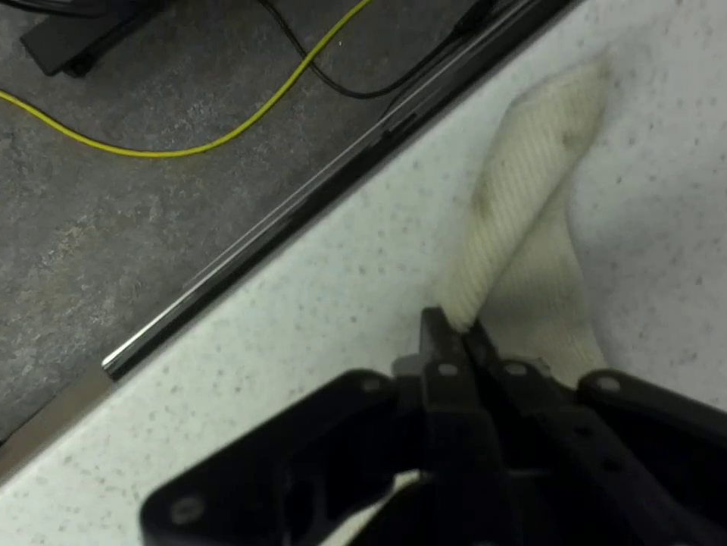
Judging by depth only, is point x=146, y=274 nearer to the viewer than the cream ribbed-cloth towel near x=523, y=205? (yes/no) No.
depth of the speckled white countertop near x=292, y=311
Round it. 18 centimeters.
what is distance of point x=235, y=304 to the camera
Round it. 18 centimeters.
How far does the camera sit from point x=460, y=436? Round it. 10 centimeters.
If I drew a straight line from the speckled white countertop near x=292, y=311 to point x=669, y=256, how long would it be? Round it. 13 centimeters.
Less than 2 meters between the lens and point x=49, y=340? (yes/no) Yes.
